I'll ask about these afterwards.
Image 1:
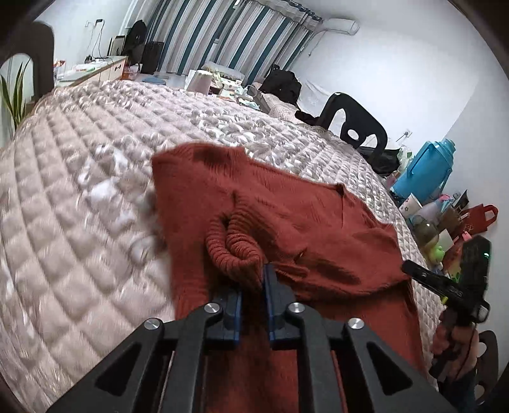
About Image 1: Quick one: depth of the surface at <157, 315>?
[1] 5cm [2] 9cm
2
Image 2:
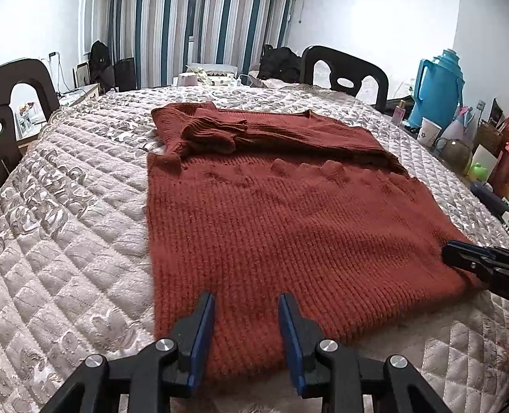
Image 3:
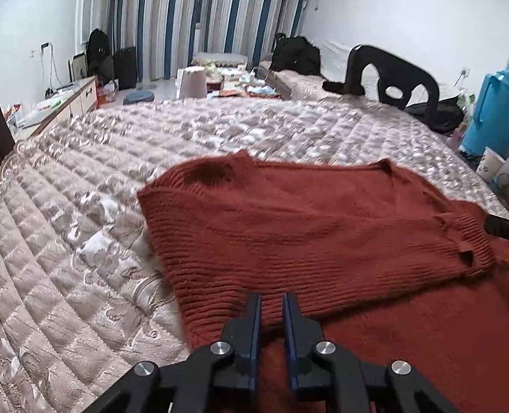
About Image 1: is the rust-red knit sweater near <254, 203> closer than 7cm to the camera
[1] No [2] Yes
1
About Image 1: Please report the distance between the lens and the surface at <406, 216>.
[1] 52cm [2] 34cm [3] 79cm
1
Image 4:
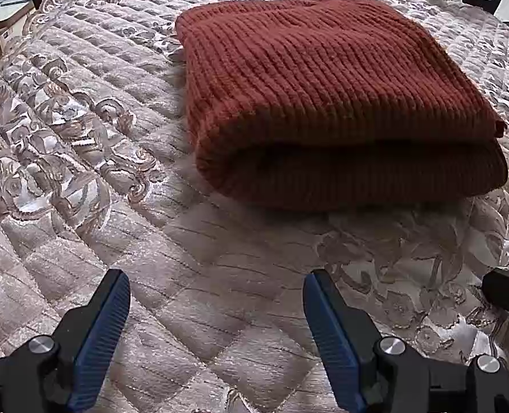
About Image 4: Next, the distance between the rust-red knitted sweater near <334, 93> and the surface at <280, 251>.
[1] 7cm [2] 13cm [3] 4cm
1
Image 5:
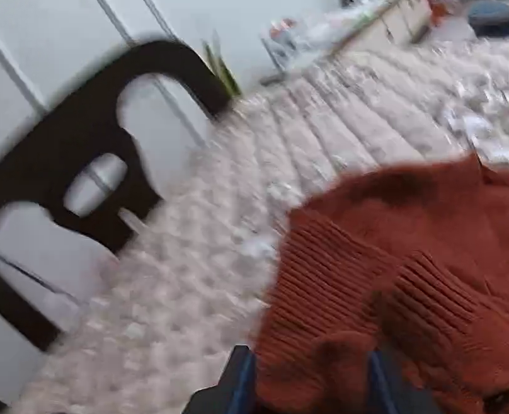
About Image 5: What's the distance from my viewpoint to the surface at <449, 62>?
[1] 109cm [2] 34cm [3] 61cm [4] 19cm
2
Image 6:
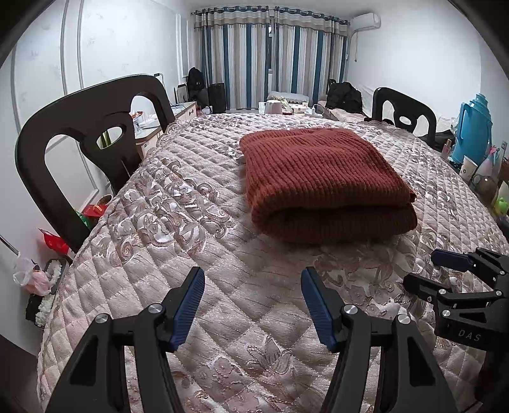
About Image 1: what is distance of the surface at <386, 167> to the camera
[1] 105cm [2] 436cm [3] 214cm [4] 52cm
1
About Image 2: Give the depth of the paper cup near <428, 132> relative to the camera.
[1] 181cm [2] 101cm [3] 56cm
3
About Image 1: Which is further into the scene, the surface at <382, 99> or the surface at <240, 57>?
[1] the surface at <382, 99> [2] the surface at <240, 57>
2
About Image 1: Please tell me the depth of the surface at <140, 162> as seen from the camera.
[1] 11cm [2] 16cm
2
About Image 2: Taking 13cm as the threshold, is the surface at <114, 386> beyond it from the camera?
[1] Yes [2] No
2
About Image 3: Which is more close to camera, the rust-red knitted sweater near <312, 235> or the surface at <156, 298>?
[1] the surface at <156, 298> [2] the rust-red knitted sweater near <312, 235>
1
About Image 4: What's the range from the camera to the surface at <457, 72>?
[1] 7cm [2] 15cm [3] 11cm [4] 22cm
2
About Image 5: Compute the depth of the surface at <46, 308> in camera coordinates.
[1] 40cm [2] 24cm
1
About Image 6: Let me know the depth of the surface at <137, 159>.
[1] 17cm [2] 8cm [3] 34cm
3
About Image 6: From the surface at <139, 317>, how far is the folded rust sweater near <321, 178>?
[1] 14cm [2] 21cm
1
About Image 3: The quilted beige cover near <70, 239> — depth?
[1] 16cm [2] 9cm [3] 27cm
1
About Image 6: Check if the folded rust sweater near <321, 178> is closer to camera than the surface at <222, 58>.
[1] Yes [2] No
1
